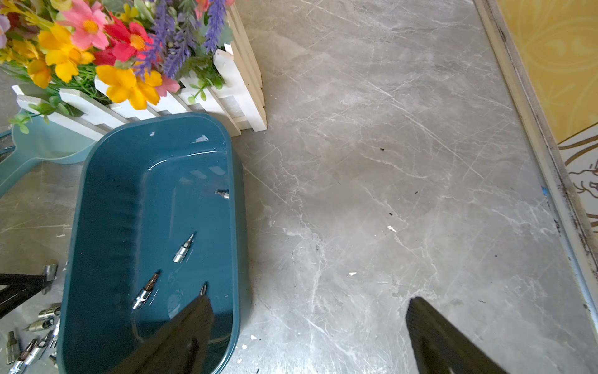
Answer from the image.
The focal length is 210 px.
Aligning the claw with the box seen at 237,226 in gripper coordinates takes 0.07 metres to the left and 0.04 metres down.
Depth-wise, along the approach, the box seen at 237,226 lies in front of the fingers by 0.10 metres.
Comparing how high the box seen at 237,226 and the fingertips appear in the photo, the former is higher.
